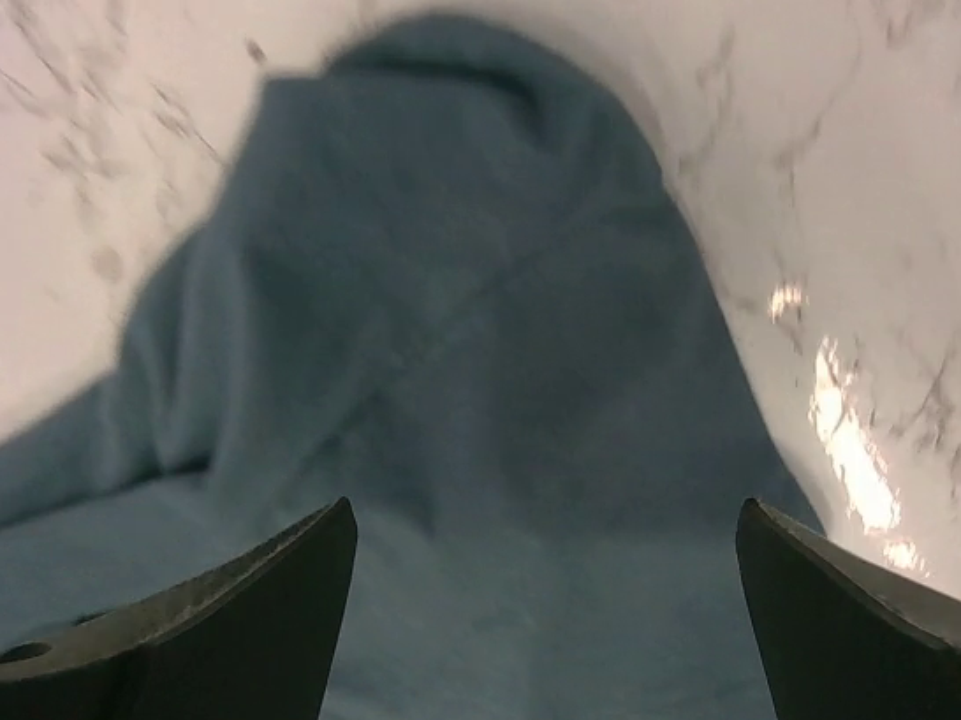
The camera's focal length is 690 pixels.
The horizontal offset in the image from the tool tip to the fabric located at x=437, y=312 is 1.4 inches to the left.
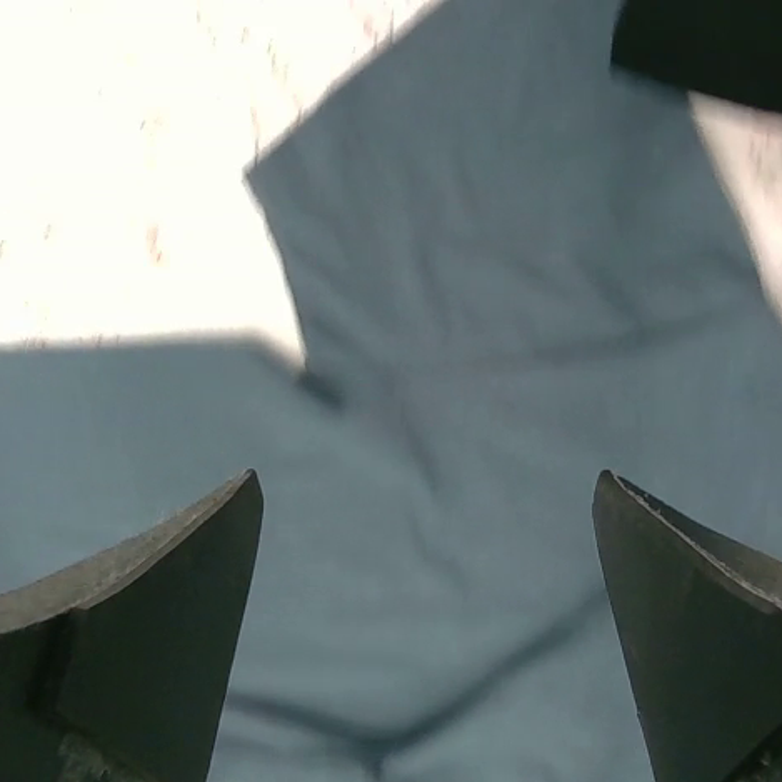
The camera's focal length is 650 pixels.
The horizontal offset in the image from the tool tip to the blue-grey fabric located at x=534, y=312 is 2.0 inches to the right.
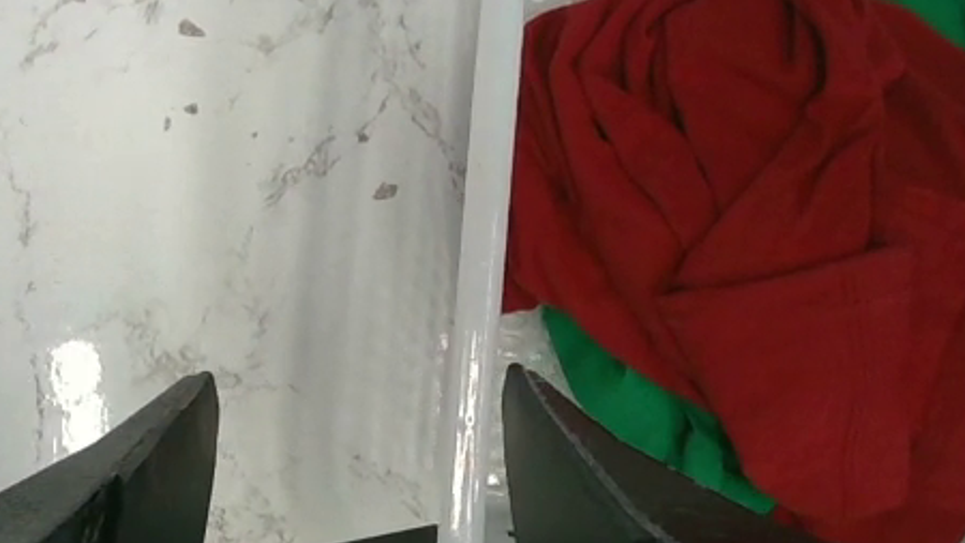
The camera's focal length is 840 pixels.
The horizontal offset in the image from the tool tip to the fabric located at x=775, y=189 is 5.6 inches to the right.
